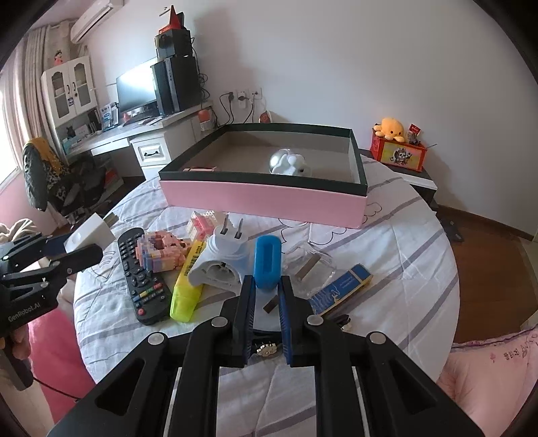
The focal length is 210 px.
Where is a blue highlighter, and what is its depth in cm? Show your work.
Pixel: (267, 262)
Edge pixels: (266, 290), (269, 235)
Size in the image = √((269 - 266)² + (290 - 235)²) = 55 px
Real size ≈ 3.3 cm
Depth = focal length · real size / size in the image = 210 · 3.3 / 55 = 12.6 cm
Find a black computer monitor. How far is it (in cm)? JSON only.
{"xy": [134, 89], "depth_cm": 107.5}
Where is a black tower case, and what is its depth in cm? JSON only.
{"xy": [175, 84], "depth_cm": 88.4}
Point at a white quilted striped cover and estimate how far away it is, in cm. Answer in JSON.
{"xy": [403, 235], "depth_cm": 21.1}
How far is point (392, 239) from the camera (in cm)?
20.9
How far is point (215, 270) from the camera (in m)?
0.18
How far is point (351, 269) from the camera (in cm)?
17.3
